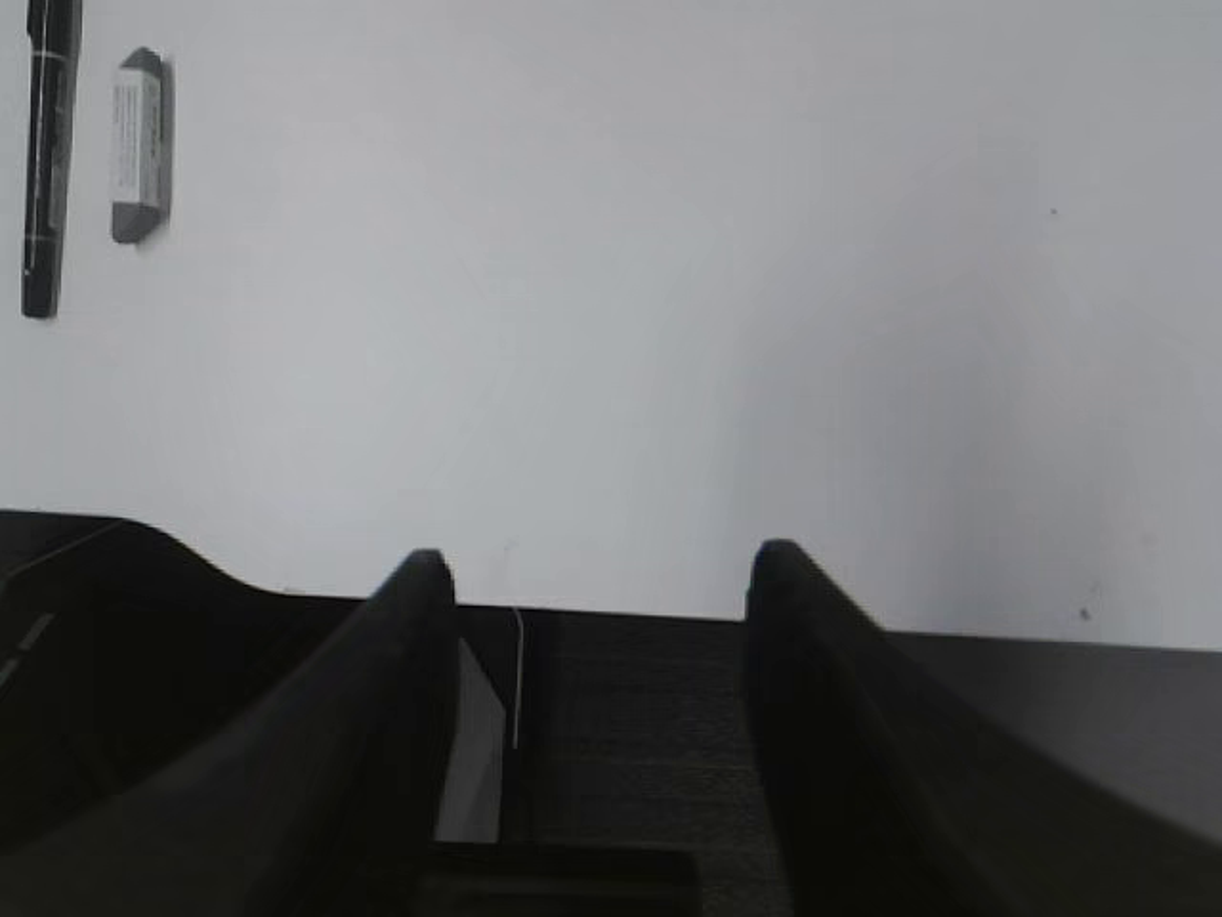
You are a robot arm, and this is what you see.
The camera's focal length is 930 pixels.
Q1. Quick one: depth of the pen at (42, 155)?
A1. 31.8 centimeters.

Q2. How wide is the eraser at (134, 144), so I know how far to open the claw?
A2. 2.0 centimeters.

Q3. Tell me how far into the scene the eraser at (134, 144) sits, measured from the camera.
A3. 31.2 centimeters.

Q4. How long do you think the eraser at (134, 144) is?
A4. 6.3 centimeters.

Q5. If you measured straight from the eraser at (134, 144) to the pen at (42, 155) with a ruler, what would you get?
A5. 3.5 centimeters.

